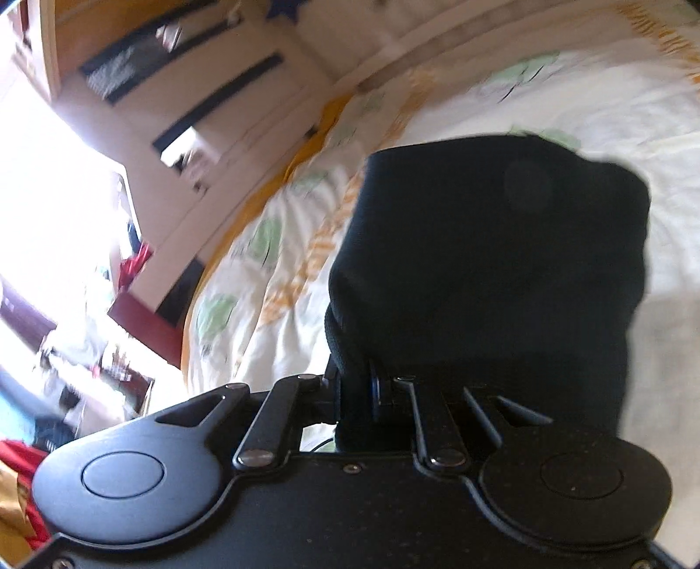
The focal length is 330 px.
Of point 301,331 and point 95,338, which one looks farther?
point 95,338

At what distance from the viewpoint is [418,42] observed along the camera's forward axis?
3.126ft

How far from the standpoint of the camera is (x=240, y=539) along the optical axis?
0.04m

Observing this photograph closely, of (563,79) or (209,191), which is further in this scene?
(209,191)

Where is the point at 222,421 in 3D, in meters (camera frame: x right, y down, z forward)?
(-0.032, 0.032, 0.069)

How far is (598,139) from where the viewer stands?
33.4 centimetres

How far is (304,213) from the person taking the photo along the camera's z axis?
32.01 inches

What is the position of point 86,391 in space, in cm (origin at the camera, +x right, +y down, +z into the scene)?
(-178.6, 69.7, 154.6)

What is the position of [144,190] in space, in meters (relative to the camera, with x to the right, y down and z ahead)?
(-0.654, -0.301, 0.833)

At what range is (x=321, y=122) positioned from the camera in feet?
4.03

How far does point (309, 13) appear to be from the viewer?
40.33 inches

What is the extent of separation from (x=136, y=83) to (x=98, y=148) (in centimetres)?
28.5

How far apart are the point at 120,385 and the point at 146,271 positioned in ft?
4.91

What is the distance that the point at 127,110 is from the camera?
0.77 m

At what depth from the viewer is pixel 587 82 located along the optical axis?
0.39 meters

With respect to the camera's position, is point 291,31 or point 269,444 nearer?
point 269,444

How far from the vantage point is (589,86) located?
1.259 feet

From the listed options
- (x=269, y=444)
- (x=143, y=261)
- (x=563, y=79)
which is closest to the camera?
(x=269, y=444)

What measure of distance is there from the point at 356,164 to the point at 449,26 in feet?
2.20

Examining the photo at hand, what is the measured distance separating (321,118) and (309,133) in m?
0.11

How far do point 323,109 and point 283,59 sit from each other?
30.3 centimetres

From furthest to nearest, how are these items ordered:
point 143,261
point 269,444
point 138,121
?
point 143,261 > point 138,121 > point 269,444

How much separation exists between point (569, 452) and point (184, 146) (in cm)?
124.6
